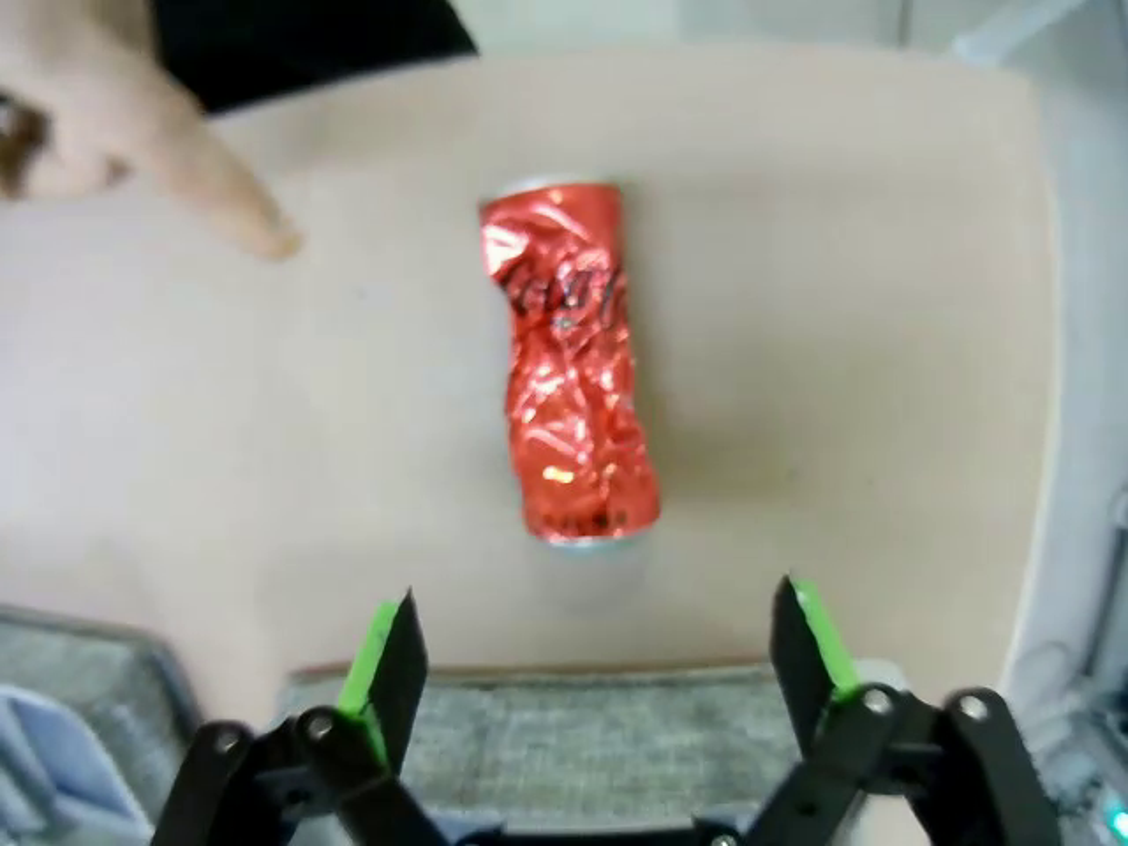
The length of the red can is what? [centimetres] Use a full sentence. The maximum extent of the red can is roughly 11.8cm.
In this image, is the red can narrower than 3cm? nope
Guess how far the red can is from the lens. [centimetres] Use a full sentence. Along the camera's viewing axis, the red can is 21.5cm out.
